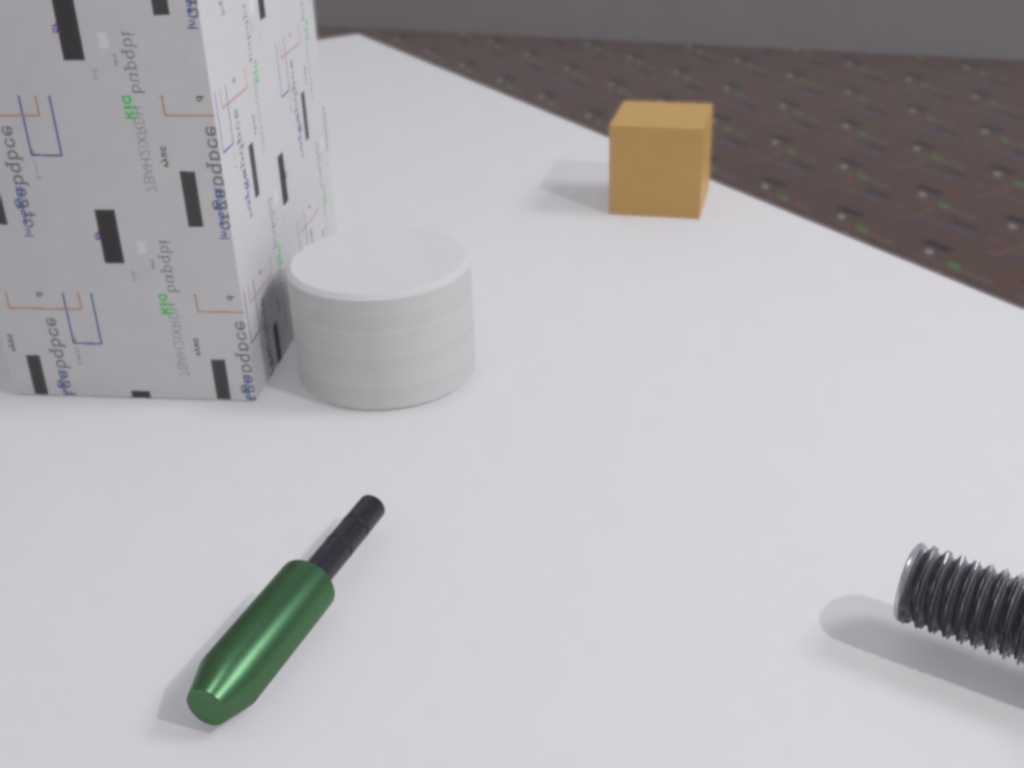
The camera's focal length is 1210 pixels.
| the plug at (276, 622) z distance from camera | 8.8 inches |
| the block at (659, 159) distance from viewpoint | 16.7 inches |
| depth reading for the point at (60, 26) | 11.0 inches |
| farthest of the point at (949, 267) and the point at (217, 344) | the point at (949, 267) |
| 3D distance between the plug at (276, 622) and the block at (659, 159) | 10.0 inches |
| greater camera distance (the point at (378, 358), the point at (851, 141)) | the point at (851, 141) |
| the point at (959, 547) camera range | 10.0 inches |
